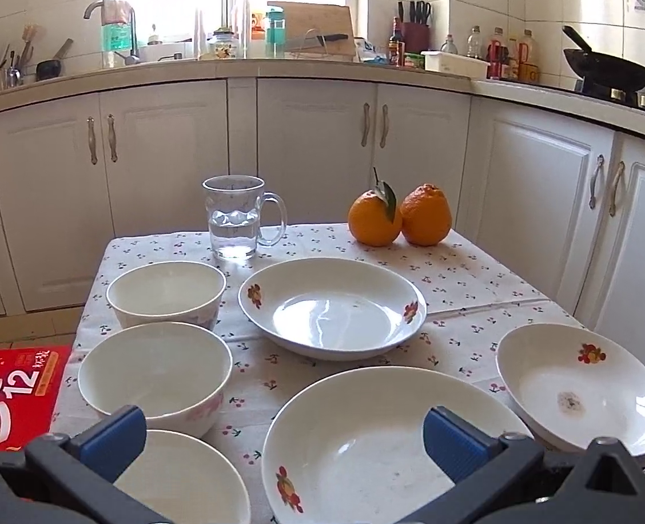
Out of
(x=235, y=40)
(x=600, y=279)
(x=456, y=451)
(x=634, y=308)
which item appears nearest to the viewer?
(x=456, y=451)

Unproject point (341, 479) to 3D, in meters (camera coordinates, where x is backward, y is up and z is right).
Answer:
(-0.243, -0.136, 0.014)

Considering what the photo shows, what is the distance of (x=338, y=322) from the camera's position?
422 millimetres

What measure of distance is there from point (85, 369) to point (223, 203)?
0.975 feet

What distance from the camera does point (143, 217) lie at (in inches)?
47.59

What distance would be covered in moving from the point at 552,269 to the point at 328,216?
28.87 inches

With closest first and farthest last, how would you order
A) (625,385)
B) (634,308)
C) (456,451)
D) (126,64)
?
(456,451), (625,385), (634,308), (126,64)

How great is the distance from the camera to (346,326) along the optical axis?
1.366ft

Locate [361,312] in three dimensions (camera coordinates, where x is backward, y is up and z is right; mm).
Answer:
(-443, -52, 41)

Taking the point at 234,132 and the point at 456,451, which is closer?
the point at 456,451

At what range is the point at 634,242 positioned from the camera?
83.9 cm

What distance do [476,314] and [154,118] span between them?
103.0 centimetres

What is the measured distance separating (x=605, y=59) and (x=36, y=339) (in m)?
2.02

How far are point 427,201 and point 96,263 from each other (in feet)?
3.45

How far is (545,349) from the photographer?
14.62 inches

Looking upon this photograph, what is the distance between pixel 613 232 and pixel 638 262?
0.345 feet

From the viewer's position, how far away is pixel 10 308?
115.2cm

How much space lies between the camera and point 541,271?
3.824 ft

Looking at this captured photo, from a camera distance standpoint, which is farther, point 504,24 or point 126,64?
point 504,24

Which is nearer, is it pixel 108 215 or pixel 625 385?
pixel 625 385

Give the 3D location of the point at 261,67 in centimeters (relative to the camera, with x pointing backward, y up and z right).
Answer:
(-111.3, 55.4, -16.2)

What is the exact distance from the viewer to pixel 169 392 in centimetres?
30.2

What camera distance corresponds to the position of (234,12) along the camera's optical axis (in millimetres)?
1497
